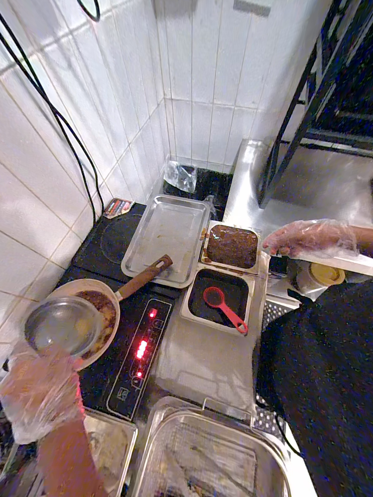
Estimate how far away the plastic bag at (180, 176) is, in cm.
115.3
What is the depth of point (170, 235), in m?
0.557
